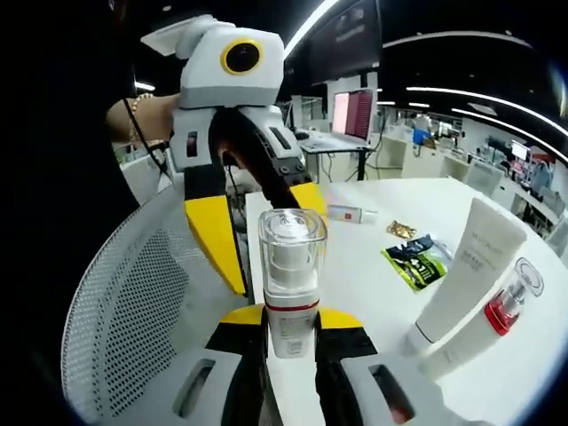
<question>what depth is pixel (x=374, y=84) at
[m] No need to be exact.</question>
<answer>Roughly 3.8 m.</answer>
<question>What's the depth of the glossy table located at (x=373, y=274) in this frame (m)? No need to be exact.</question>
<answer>Roughly 0.3 m.</answer>
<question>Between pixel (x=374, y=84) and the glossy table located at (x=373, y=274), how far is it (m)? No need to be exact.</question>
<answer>Roughly 5.6 m.</answer>
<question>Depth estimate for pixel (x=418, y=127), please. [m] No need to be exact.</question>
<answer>Roughly 2.5 m.</answer>
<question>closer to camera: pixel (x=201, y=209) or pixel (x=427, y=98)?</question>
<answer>Pixel (x=201, y=209).</answer>
